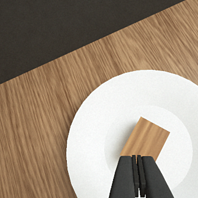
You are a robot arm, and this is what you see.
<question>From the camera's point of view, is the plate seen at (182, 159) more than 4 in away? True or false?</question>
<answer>True.</answer>
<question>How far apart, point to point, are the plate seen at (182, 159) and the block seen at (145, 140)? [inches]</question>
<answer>1.7 in.</answer>
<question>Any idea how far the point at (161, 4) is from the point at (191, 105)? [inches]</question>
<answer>4.9 in.</answer>
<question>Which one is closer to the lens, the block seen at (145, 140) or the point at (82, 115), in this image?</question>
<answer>The block seen at (145, 140).</answer>
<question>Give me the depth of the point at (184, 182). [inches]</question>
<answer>6.7 in.</answer>
